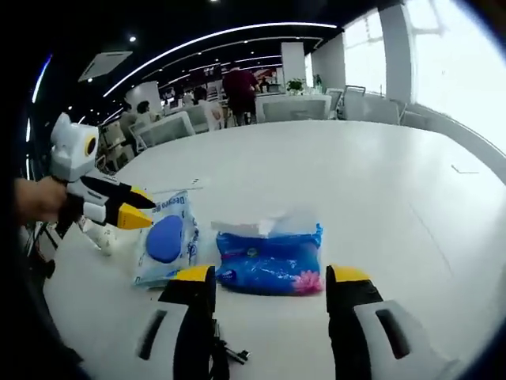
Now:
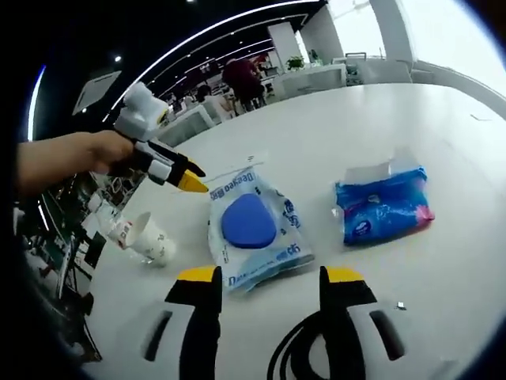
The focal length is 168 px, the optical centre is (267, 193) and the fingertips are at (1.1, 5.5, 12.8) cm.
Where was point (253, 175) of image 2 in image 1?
[185, 199]
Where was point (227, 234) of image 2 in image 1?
[148, 245]
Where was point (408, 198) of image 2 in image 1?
[298, 260]
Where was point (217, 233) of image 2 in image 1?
[142, 241]
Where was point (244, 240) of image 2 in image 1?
[156, 253]
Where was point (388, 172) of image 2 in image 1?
[260, 232]
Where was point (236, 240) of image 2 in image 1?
[151, 251]
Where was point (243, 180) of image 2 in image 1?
[176, 201]
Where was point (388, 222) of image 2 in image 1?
[256, 278]
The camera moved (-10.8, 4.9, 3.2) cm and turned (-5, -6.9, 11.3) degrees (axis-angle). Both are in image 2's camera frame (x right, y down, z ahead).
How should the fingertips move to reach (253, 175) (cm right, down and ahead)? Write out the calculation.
Same point in image 1: (185, 199)
Lens distortion: too large to triangulate
Depth by eye ≈ 32.3 cm
Right of the camera = (x − centre x) × depth ÷ focal length = (253 − 267) × 32.3 ÷ 168 = -2.7 cm
Down from the camera = (y − centre y) × depth ÷ focal length = (175 − 193) × 32.3 ÷ 168 = -3.5 cm
From the fingertips = (right, down, depth) − fingertips = (-2.7, -3.5, 32.3) − (1.1, 5.5, 12.8) = (-3.8, -9.0, 19.5) cm
Between the fingers? no
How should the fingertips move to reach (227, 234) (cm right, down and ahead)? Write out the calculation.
Same point in image 1: (148, 245)
Lens distortion: too large to triangulate
Depth by eye ≈ 23.9 cm
Right of the camera ≈ -6.0 cm
Down from the camera ≈ 6.2 cm
From the fingertips = (right, down, depth) − fingertips = (-6.0, 6.2, 23.9) − (1.1, 5.5, 12.8) = (-7.1, 0.7, 11.1) cm
Between the fingers? no
